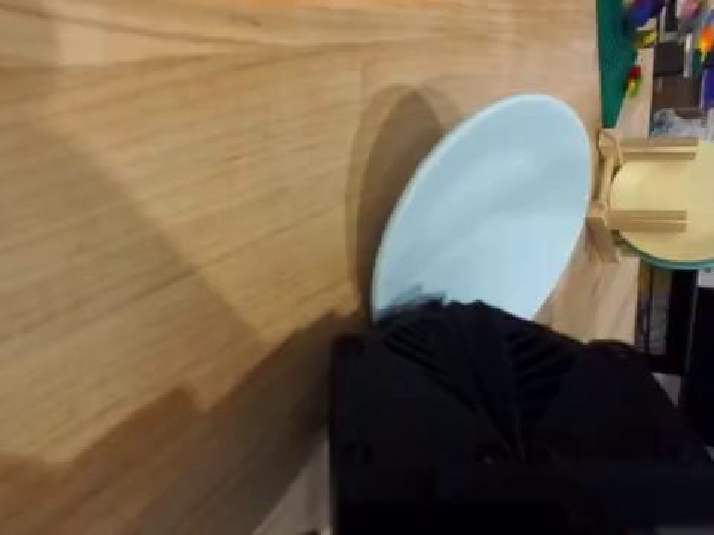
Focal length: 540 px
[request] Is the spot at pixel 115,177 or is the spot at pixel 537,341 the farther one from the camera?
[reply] Depth comparison of the spot at pixel 115,177 and the spot at pixel 537,341: the farther is the spot at pixel 537,341.
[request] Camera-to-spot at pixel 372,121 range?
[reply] The depth of the spot at pixel 372,121 is 17.9 cm.
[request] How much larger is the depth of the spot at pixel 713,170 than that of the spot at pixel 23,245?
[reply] Compared with the spot at pixel 23,245, the spot at pixel 713,170 is farther from the lens by 40.0 cm.
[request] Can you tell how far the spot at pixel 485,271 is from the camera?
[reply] The spot at pixel 485,271 lies at roughly 21.2 cm from the camera.
